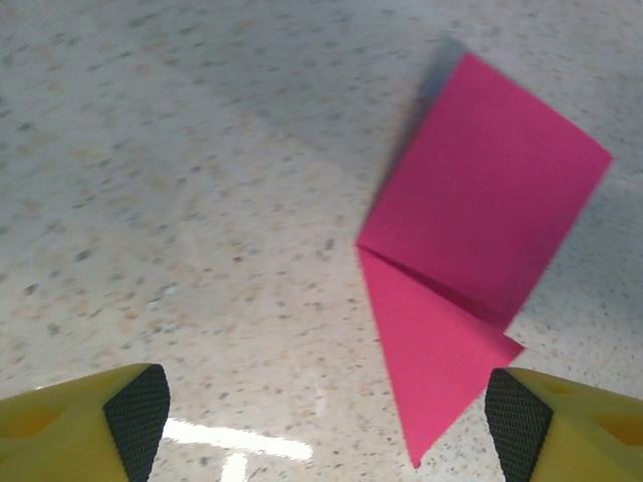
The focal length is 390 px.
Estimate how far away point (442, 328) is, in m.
0.186
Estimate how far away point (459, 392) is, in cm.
19.3
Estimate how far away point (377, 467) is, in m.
0.202
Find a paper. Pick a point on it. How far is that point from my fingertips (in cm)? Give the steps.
Where the fingertips would meet: at (326, 384), depth ≈ 9.3 cm
Paper: at (496, 176), depth ≈ 18.7 cm
Forward = object depth − fingertip depth = 18.7 − 9.3 = 9.4 cm
Right of the fingertips ≈ 8.3 cm
Down from the fingertips ≈ -6.5 cm
Total distance = √(forward² + right² + down²) = √(9.4² + 8.3² + (-6.5)²) = 14.1 cm
